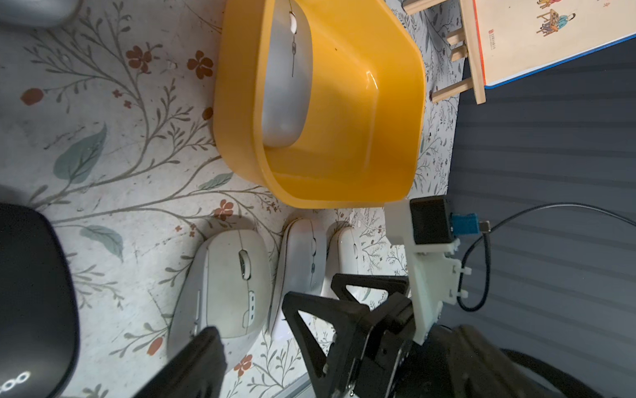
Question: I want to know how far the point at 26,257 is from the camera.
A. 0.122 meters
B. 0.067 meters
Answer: A

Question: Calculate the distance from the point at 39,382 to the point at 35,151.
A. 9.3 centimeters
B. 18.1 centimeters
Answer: A

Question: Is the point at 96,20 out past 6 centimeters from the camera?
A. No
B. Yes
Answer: B

